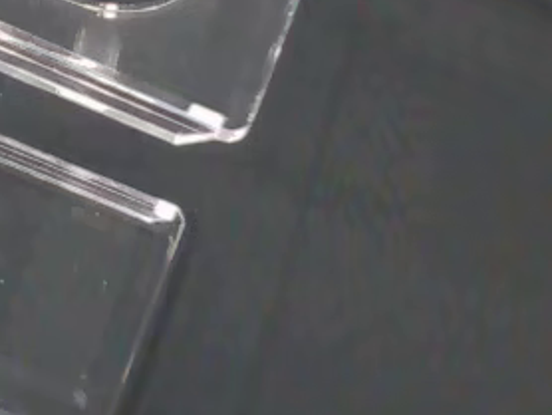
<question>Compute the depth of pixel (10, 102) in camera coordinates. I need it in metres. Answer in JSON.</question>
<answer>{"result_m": 0.443}</answer>
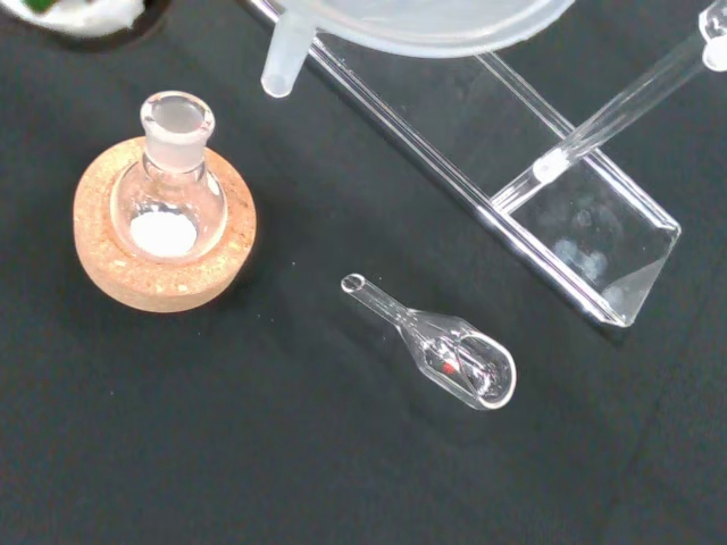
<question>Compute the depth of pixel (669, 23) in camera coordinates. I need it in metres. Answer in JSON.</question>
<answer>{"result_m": 0.546}</answer>
